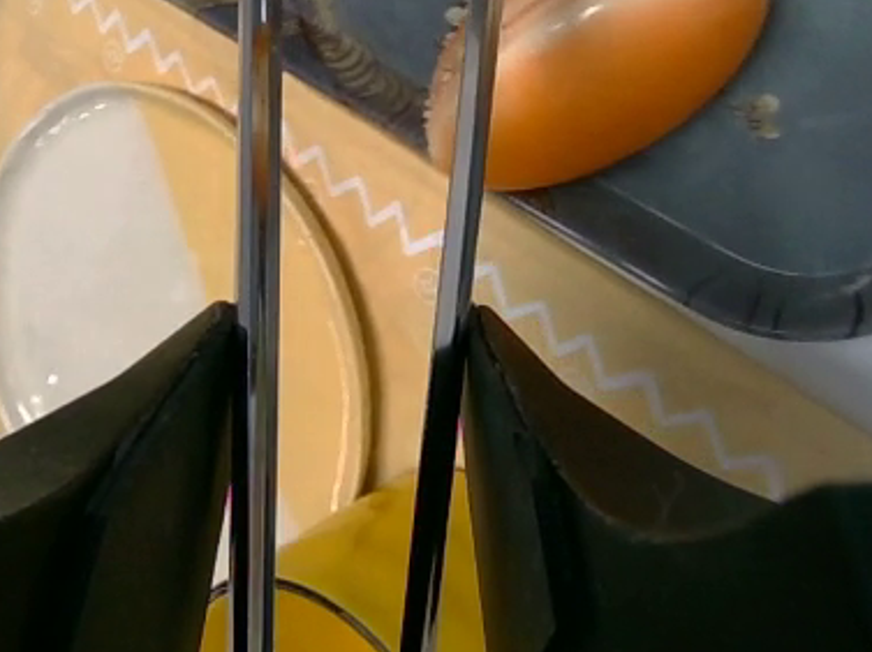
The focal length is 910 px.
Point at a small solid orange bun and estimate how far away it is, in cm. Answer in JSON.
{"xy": [634, 12], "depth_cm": 17.3}
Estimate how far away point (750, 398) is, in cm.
22.1
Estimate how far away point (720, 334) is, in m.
0.224
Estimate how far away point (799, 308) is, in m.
0.203
